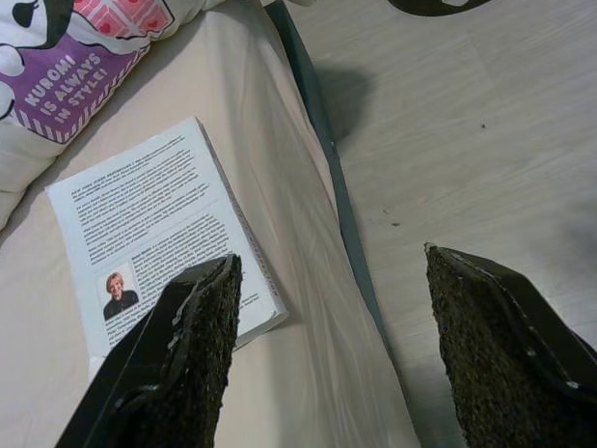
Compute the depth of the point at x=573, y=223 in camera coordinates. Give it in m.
From the lens, the point at x=573, y=223 is about 0.597 m away.
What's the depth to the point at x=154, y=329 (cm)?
The estimated depth of the point at x=154, y=329 from the camera is 7.0 cm.
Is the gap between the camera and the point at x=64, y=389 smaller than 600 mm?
Yes
